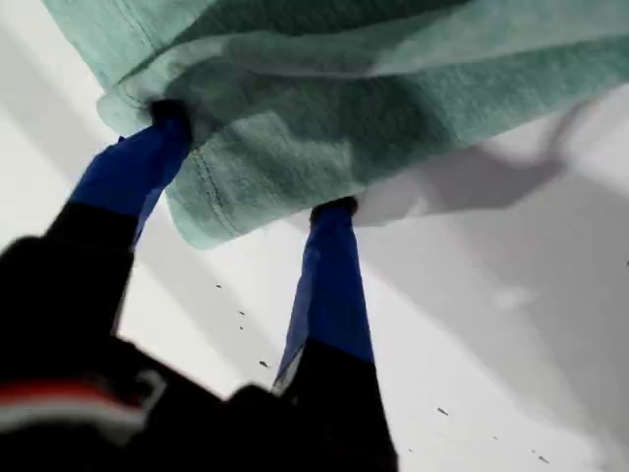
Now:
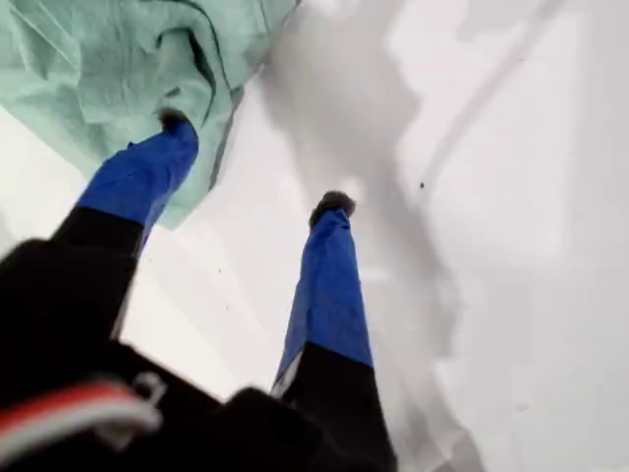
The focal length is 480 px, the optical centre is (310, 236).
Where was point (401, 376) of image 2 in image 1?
out of view
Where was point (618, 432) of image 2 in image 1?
out of view
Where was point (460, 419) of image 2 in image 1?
out of view
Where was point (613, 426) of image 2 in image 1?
out of view
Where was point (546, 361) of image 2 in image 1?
out of view
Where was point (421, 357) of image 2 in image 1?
out of view
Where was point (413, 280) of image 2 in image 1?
out of view
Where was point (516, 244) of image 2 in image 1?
out of view
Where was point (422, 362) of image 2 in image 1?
out of view
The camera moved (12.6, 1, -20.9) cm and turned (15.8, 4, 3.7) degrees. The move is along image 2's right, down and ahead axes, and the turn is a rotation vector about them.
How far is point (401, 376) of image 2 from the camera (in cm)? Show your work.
Match in image 1: out of view, so can't triangulate
Depth ≈ 28.0 cm
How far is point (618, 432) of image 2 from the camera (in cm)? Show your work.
Match in image 1: out of view, so can't triangulate
Depth ≈ 24.0 cm
